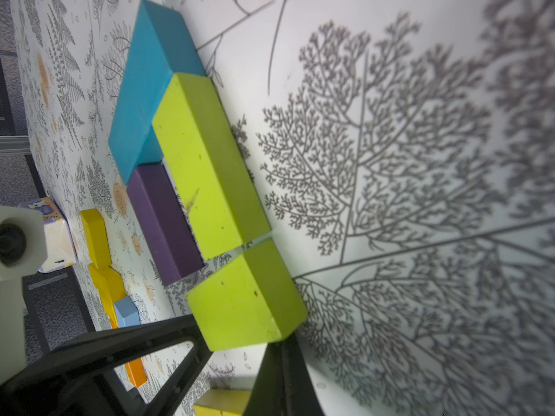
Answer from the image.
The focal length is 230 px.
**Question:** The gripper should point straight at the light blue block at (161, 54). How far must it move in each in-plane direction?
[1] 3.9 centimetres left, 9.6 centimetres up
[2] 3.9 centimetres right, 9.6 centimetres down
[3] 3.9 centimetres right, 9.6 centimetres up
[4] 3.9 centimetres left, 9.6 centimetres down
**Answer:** [1] 3.9 centimetres left, 9.6 centimetres up

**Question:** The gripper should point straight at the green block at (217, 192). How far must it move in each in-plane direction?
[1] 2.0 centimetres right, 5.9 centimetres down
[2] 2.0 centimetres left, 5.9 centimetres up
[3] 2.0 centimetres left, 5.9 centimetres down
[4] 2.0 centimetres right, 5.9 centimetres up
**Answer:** [2] 2.0 centimetres left, 5.9 centimetres up

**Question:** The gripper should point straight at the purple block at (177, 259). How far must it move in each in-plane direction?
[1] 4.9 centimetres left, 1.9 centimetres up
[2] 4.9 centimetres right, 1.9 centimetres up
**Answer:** [1] 4.9 centimetres left, 1.9 centimetres up

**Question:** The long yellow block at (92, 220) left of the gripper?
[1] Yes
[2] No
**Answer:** [1] Yes

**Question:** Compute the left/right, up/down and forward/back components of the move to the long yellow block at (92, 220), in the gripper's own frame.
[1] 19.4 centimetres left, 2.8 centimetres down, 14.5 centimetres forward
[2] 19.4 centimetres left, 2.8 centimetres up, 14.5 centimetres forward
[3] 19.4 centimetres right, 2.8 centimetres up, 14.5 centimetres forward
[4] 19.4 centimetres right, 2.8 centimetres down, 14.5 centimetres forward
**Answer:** [1] 19.4 centimetres left, 2.8 centimetres down, 14.5 centimetres forward

